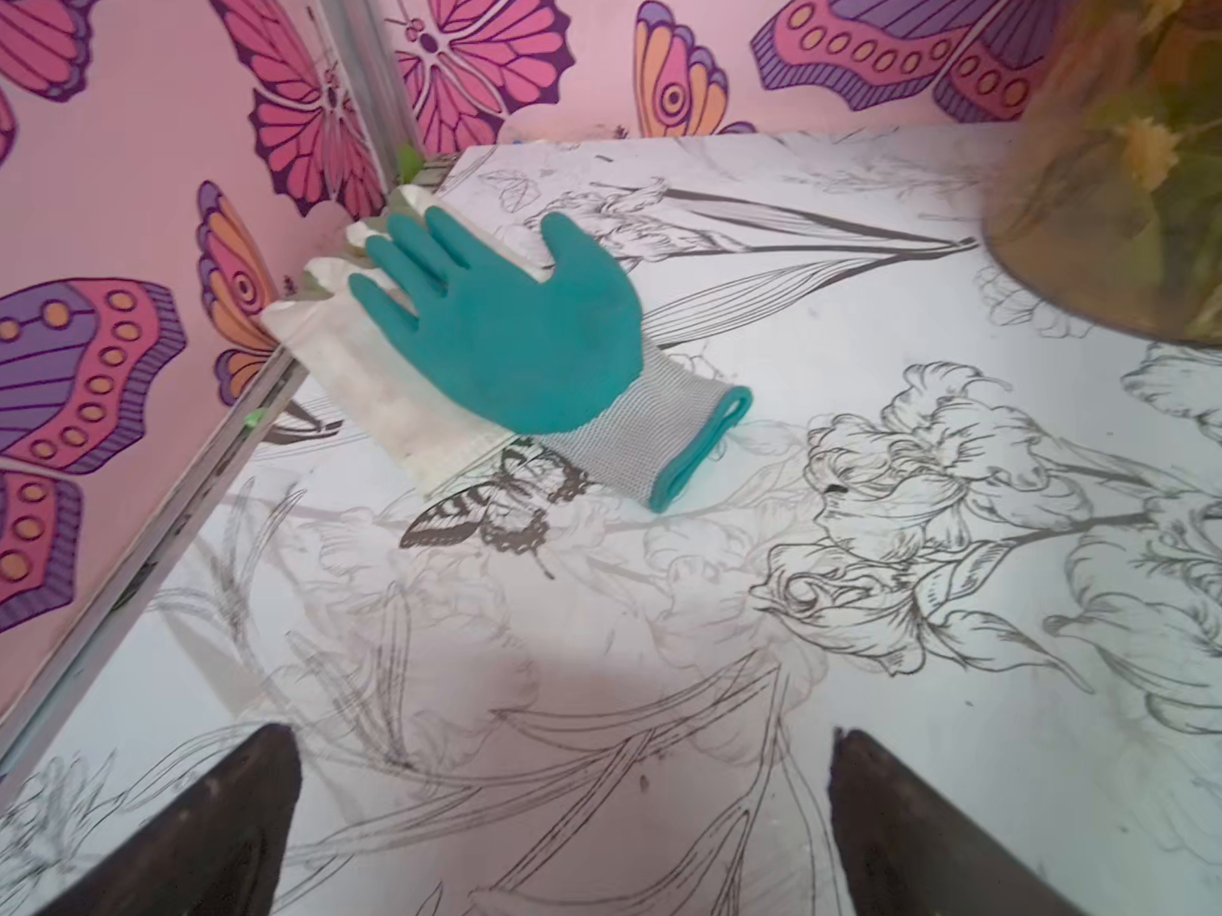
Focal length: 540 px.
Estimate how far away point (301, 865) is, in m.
0.159
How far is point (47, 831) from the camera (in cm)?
17.5
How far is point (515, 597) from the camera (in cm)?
20.0
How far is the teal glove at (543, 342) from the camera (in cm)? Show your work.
Actual size ≈ 10.0 cm
Endpoints: (480, 415), (615, 261)
Size in pixels = √((615 − 480)² + (415 − 261)²) = 205 px
Depth = focal length × actual size / size in pixels = 540 × 10.0 / 205 = 26.3 cm
